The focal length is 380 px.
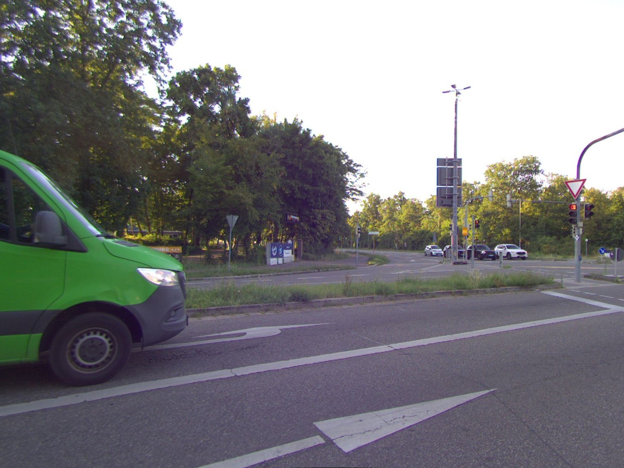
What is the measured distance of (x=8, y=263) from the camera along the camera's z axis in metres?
3.64

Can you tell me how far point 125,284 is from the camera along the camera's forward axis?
14.5 feet

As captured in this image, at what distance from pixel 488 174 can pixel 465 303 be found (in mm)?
77757

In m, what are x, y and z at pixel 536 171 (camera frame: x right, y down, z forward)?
(45.80, -12.27, 75.79)

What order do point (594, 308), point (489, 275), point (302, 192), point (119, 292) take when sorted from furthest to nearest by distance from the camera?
point (302, 192)
point (489, 275)
point (594, 308)
point (119, 292)

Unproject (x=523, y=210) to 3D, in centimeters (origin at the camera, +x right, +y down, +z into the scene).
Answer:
(4042, -446, 7109)

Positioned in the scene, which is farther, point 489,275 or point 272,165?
point 272,165

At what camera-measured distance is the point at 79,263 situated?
392 cm

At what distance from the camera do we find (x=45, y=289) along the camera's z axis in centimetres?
373

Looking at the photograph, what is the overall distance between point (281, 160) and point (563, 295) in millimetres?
30159

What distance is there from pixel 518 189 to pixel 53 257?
86.6 meters

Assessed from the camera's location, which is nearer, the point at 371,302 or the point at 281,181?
the point at 371,302

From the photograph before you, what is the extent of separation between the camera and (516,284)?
11.7 m

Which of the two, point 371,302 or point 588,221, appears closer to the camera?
point 371,302

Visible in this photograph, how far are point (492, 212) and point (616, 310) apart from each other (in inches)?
2885

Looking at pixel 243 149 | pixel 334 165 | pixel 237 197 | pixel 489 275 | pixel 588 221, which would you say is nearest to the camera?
pixel 489 275

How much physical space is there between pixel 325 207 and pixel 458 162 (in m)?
14.0

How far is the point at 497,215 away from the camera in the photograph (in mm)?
74668

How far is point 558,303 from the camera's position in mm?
8752

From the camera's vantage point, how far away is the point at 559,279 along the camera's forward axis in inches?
571

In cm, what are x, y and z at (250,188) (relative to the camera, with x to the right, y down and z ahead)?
(-430, -305, 2731)

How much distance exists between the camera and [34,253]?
374 centimetres

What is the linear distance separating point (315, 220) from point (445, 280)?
1101 inches
